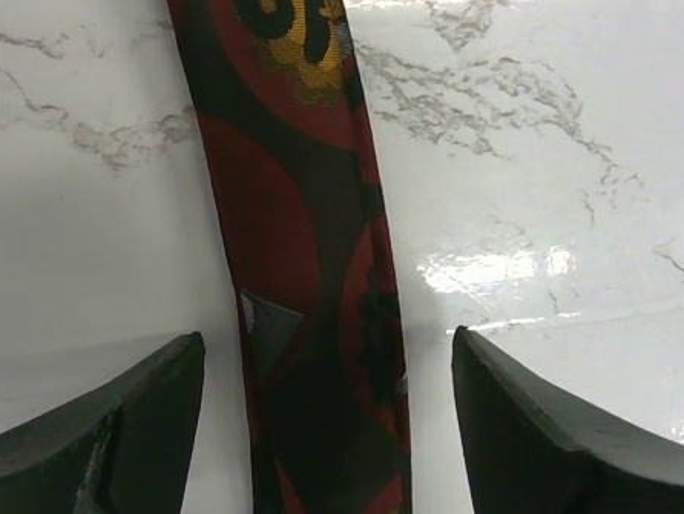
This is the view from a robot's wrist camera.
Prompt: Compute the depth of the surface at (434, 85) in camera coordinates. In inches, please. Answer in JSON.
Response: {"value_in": 6}

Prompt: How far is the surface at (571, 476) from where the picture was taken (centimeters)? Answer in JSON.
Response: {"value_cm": 8}

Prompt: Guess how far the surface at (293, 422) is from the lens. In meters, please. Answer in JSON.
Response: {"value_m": 0.15}

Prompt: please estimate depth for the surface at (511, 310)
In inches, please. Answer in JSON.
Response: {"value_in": 6}

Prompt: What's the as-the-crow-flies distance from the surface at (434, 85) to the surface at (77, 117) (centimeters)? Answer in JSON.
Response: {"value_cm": 8}

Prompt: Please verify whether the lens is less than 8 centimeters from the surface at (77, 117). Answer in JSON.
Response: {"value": false}

